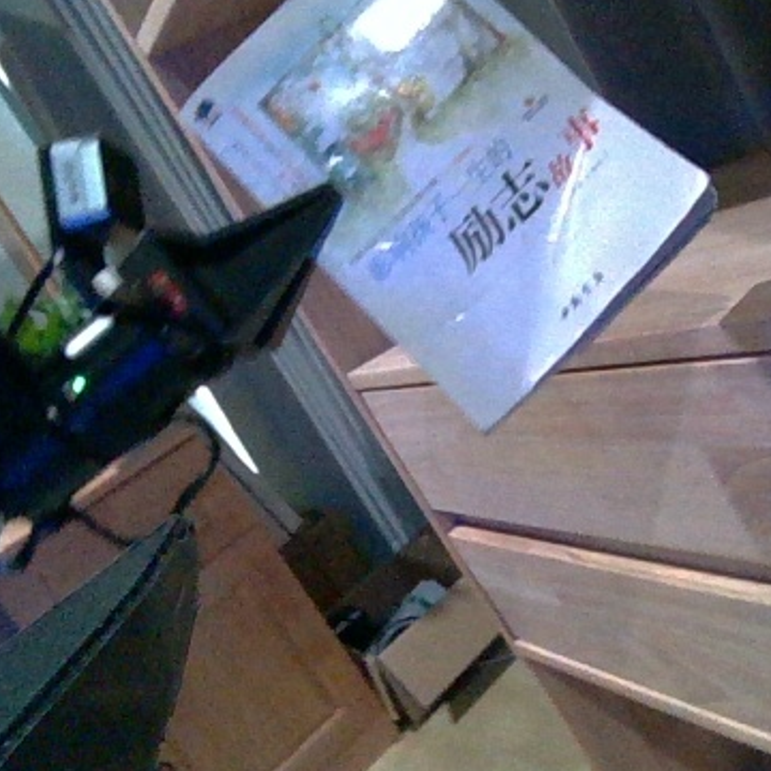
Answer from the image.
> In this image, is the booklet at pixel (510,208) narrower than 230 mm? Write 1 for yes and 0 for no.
1
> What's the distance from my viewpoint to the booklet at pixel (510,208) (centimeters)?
Maybe 37.3 cm.
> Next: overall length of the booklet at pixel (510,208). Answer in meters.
I'd say 0.206 m.
